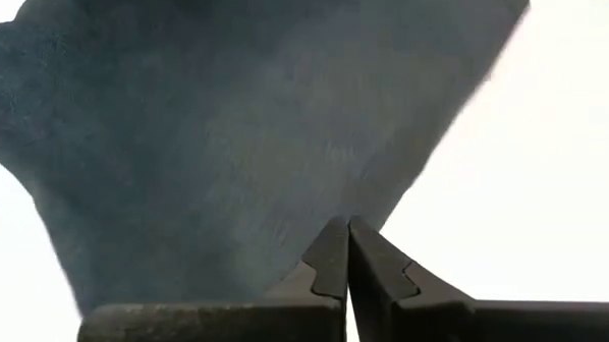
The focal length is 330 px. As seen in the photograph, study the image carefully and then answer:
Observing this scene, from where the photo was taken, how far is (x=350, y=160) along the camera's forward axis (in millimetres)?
219

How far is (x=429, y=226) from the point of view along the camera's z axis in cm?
21.4

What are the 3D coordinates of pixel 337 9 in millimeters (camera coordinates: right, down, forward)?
(25, -119, 244)

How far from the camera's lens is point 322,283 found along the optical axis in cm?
6.2

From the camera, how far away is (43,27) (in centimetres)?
23.7

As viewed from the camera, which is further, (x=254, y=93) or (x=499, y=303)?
(x=254, y=93)

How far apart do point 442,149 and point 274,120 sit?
118mm

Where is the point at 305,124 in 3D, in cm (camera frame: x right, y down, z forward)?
(0.0, -3.1, 22.6)

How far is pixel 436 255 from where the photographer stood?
20.9 centimetres

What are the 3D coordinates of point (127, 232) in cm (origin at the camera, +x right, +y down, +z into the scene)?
(-11.3, 4.0, 21.3)

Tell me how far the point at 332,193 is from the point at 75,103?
18.4 centimetres

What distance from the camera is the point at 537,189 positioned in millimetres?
212

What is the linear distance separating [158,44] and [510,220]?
0.27 meters

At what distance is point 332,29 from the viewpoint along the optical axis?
9.48 inches

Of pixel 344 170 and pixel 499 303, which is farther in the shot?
pixel 344 170

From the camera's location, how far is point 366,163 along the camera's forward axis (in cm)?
21.9

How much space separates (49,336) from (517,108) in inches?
14.12

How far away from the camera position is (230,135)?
0.22m

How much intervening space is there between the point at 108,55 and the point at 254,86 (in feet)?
0.34

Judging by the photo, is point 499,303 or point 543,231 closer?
point 499,303

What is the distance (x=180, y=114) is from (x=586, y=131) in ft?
0.91
